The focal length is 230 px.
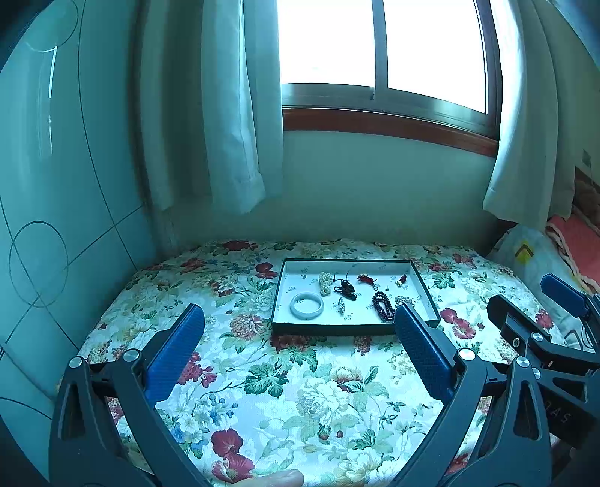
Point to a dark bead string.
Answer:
(382, 306)

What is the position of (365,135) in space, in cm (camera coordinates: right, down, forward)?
(20.2, -32.8, 63.4)

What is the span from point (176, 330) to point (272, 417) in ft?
0.93

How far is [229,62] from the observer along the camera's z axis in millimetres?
381

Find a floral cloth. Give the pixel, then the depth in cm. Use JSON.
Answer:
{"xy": [300, 393], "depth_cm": 30.3}

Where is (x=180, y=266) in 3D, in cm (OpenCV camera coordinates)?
(-35.6, 7.4, 62.8)

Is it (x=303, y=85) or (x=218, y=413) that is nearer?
(x=218, y=413)

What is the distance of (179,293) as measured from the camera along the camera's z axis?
19.73 inches

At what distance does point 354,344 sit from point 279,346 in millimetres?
137

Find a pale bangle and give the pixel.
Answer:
[306, 305]

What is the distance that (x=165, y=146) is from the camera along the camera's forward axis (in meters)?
0.54

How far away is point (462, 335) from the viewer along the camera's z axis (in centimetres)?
36.5

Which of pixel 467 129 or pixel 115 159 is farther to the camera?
pixel 467 129

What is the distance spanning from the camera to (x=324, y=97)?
27.50 inches

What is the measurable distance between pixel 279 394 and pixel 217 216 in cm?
63.7

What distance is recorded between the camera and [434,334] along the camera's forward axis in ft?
0.27

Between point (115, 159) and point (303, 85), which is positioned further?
point (303, 85)

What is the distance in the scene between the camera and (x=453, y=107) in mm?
635

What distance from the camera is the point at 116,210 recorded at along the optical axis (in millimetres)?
549

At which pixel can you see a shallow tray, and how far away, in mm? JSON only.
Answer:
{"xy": [422, 291], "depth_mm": 468}

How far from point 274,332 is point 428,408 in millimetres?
311
